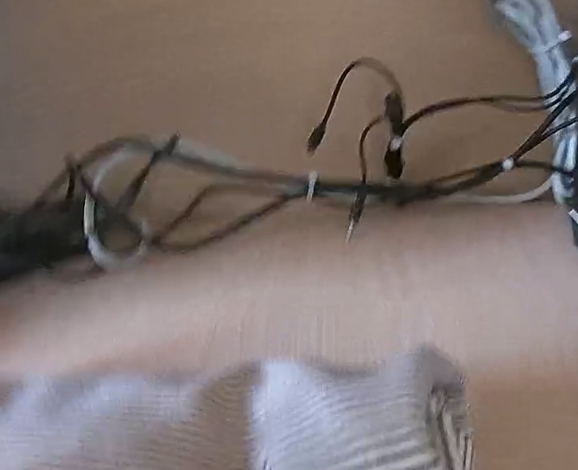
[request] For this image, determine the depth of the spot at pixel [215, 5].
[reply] 17.4 inches.
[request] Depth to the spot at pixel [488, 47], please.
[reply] 17.4 inches.
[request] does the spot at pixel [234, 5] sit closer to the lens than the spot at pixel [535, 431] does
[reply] No.
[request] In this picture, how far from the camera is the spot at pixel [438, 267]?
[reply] 15.5 inches.
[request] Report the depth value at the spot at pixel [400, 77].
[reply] 17.7 inches.
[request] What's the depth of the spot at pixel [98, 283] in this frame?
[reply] 16.8 inches.
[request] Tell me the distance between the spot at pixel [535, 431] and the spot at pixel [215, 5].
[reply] 14.8 inches.
